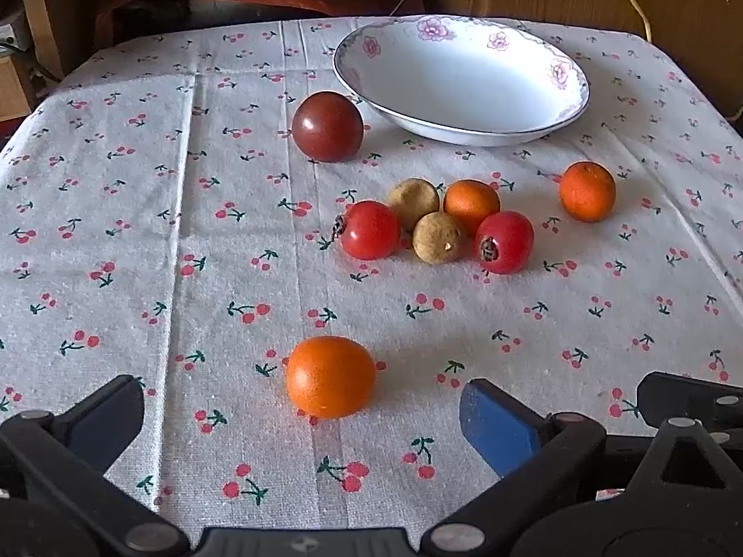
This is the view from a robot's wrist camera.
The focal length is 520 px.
Does the small orange located at column 472, row 204 sit sideways between the mandarin located at column 588, row 191 and the image's right edge? no
If the camera were level and pointing due south, would the mandarin located at column 588, row 191 be toward the east or west? west
To tow the small orange located at column 472, row 204 over to the dark plum, which way should the robot drag it, left or right? left
